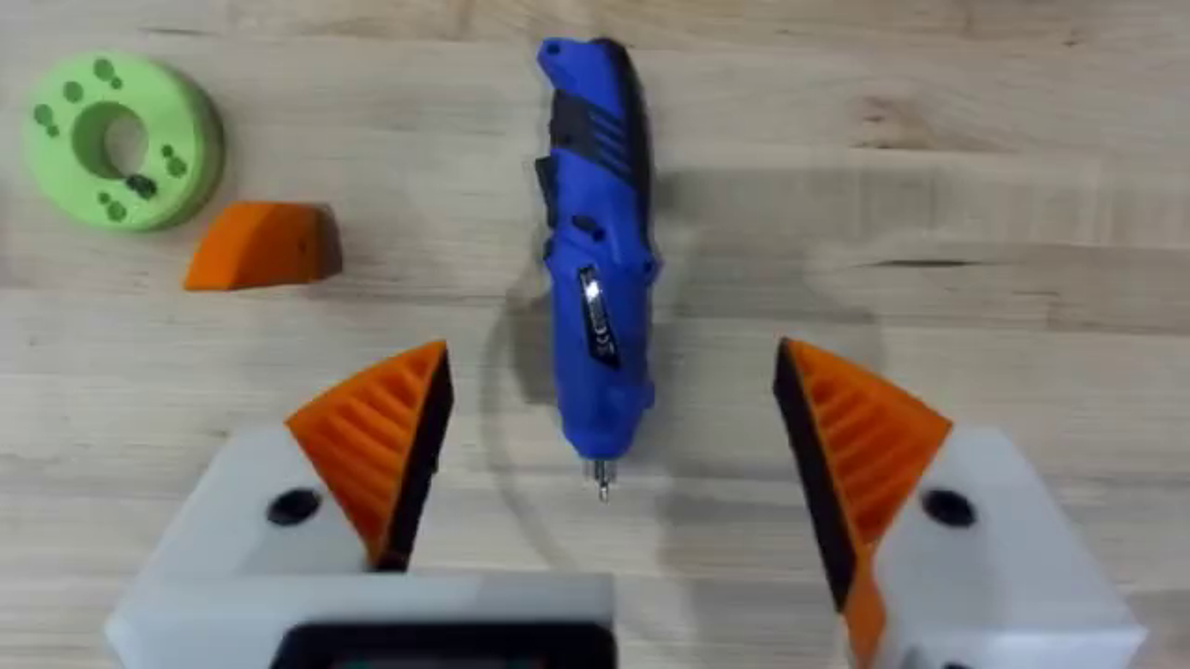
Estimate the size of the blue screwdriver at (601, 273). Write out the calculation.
Real size: about 20.1 cm
Edge pixels: (585, 40), (615, 463)
Apparent size = sqrt((615 - 585)^2 + (463 - 40)^2) = 424 px
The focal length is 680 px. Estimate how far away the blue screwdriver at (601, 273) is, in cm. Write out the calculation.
Distance = focal length * real size / apparent size = 680 * 20.1 / 424 = 32.2 cm
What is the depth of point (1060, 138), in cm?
34.9
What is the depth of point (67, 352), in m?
0.368
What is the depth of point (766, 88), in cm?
34.8
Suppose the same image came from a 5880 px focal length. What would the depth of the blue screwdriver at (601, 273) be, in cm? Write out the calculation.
Distance = focal length * real size / apparent size = 5880 * 20.1 / 424 = 278.7 cm
